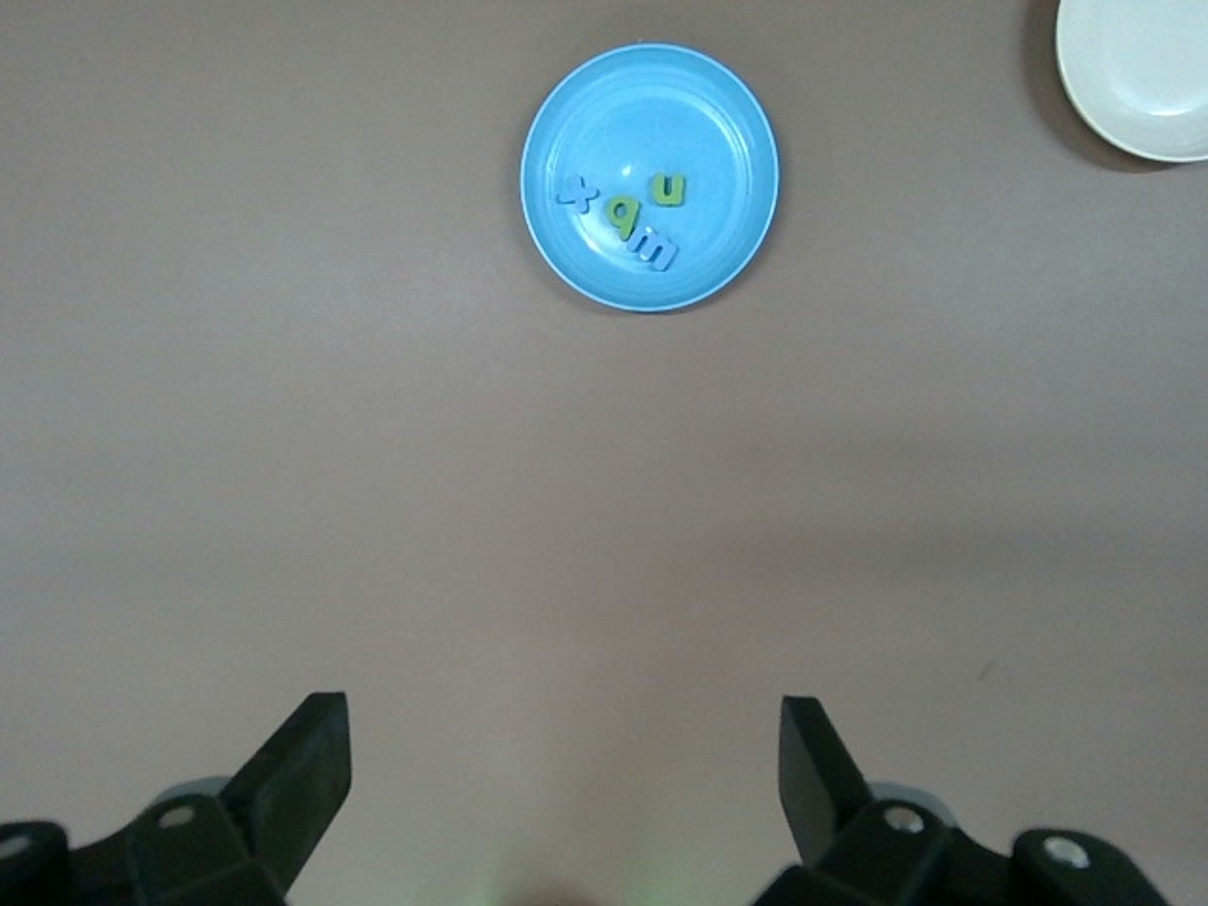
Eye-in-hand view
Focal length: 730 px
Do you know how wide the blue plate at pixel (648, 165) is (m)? 0.200 metres.
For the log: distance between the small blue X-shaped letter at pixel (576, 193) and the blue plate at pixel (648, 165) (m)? 0.061 metres.
